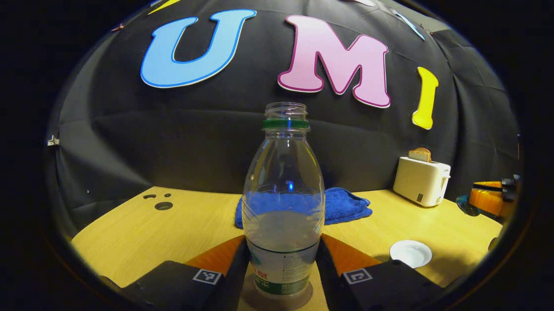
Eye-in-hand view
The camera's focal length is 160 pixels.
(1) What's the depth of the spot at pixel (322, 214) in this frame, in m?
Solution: 0.096 m.
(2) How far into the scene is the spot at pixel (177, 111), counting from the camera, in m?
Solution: 0.343 m.
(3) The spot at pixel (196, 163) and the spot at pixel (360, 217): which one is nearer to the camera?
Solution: The spot at pixel (360, 217).
